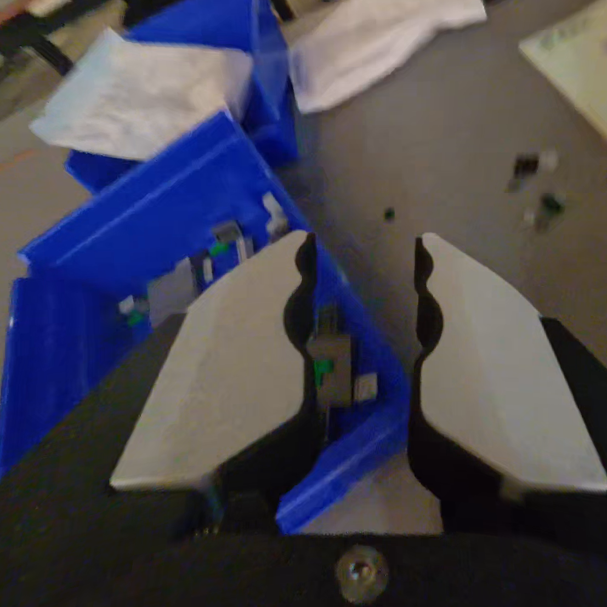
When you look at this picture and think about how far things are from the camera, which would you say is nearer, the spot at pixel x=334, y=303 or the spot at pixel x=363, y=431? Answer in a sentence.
In the comparison between the spot at pixel x=334, y=303 and the spot at pixel x=363, y=431, the closer to the camera is the spot at pixel x=363, y=431.
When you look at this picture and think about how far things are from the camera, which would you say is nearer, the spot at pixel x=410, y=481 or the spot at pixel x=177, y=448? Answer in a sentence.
In the comparison between the spot at pixel x=410, y=481 and the spot at pixel x=177, y=448, the closer to the camera is the spot at pixel x=177, y=448.
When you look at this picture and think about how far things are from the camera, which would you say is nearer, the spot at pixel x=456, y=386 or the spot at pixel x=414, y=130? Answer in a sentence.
In the comparison between the spot at pixel x=456, y=386 and the spot at pixel x=414, y=130, the closer to the camera is the spot at pixel x=456, y=386.
